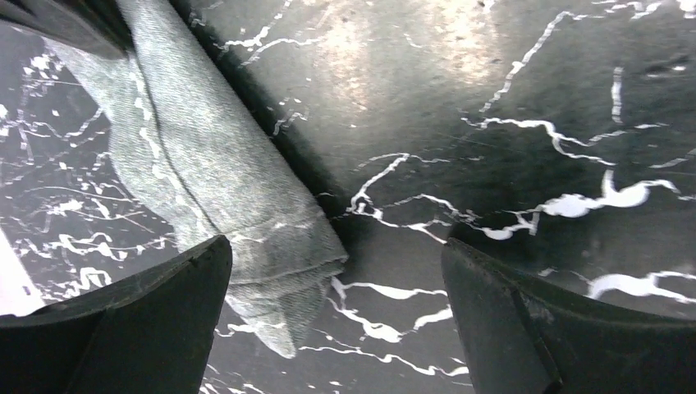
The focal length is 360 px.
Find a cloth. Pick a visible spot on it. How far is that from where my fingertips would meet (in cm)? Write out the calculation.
Where the fingertips would meet: at (335, 242), depth ≈ 14.9 cm
Cloth: at (201, 166), depth ≈ 16.1 cm
Ahead = object depth - fingertip depth = 16.1 - 14.9 = 1.2 cm
Right of the fingertips ≈ -6.1 cm
Down from the fingertips ≈ -3.3 cm
Total distance = sqrt(ahead^2 + right^2 + down^2) = sqrt(1.2^2 + (-6.1)^2 + (-3.3)^2) = 7.0 cm
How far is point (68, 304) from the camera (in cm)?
7.8
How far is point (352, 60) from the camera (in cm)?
14.2
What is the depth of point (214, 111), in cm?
16.0
